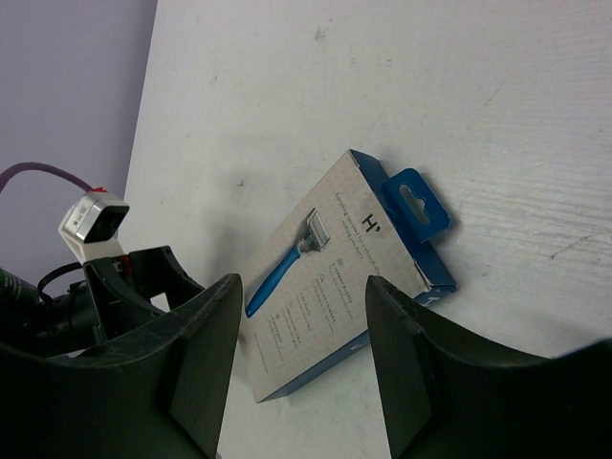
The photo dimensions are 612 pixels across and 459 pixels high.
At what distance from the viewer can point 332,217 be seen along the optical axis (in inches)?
10.57

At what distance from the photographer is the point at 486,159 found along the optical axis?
0.23m

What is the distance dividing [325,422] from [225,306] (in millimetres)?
224

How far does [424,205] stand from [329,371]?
154 millimetres

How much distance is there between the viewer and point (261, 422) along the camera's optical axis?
0.36 m

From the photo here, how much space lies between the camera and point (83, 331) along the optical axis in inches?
13.14

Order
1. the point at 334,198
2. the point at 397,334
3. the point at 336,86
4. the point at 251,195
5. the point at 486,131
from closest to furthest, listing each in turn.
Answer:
1. the point at 397,334
2. the point at 486,131
3. the point at 334,198
4. the point at 336,86
5. the point at 251,195

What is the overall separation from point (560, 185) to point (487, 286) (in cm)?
6.7

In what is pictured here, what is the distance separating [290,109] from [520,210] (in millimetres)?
236

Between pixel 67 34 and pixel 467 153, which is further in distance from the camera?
pixel 67 34

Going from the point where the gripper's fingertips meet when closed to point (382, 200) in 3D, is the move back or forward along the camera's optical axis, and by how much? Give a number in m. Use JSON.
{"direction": "forward", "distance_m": 0.095}

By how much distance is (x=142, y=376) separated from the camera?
0.204 ft

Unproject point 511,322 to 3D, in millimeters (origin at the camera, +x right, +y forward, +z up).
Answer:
(115, 208, -53)

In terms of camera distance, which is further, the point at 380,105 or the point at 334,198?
the point at 380,105

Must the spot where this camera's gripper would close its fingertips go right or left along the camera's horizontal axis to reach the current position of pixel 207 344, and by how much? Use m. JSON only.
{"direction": "left", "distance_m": 0.023}

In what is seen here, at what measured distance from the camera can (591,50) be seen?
0.632 ft

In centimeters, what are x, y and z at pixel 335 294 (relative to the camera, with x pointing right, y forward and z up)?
(2.1, 26.0, -4.5)

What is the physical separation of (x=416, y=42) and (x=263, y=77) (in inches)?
7.48

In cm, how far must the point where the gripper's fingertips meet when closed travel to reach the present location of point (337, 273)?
11.5

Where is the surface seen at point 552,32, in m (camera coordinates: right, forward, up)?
(0.138, 0.207, 0.109)

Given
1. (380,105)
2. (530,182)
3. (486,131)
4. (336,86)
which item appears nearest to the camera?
(530,182)

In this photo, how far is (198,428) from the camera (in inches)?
3.64

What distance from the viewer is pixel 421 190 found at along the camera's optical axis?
24.3 centimetres

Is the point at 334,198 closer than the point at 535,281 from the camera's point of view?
No

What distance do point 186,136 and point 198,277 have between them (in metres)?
0.21

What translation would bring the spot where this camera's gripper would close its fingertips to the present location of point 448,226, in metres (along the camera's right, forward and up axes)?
(0.092, 0.083, 0.020)

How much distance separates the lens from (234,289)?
135 mm
